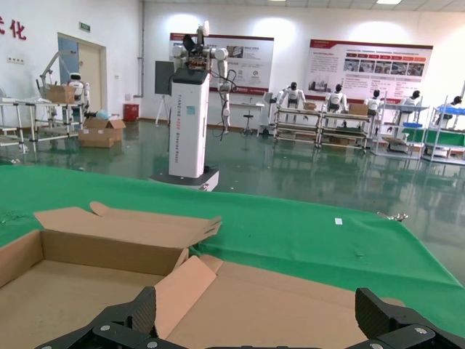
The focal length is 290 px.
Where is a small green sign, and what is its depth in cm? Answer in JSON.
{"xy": [84, 27], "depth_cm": 562.0}
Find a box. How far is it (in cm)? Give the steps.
Pixel: (57, 94)
Opposite edges: (46, 94), (73, 94)
Apparent span = 73 - 46 = 27 px
Real span ≈ 42.7 cm
Depth = focal length * real span / apparent span = 290 * 42.7 / 27 = 458.6 cm
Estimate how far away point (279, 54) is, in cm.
635.0
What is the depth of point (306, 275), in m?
0.481
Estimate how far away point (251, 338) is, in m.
0.335
